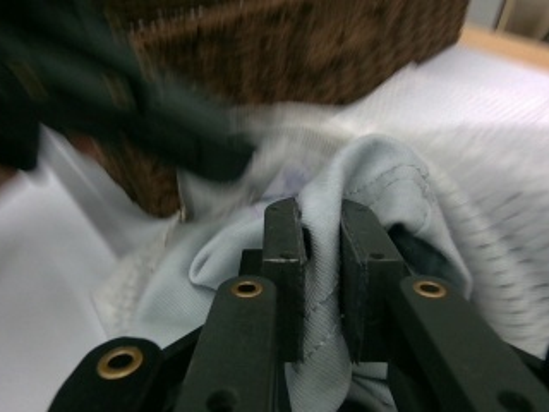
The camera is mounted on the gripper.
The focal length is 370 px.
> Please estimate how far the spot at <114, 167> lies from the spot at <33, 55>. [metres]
0.154
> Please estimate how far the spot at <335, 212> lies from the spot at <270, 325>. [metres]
0.046
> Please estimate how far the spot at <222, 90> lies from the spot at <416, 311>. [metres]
0.199
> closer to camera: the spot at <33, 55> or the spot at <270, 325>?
spot at <270, 325>
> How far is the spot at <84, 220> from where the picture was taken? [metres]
0.263
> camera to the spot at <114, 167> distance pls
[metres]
0.259
